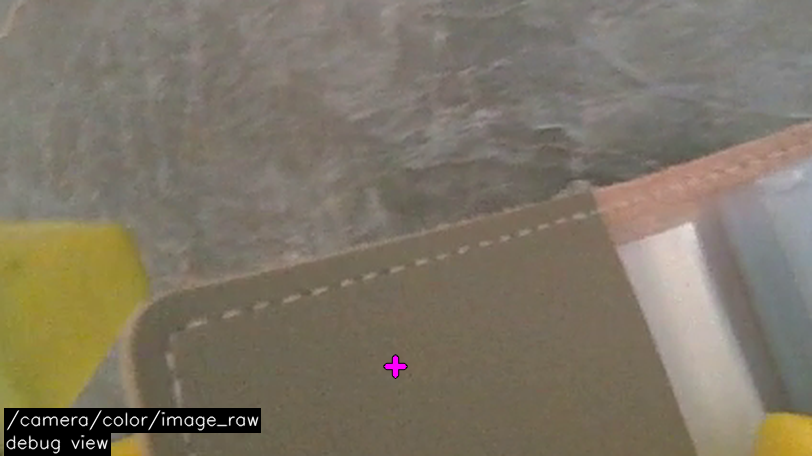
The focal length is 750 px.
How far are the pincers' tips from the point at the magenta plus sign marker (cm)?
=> 3.4 cm
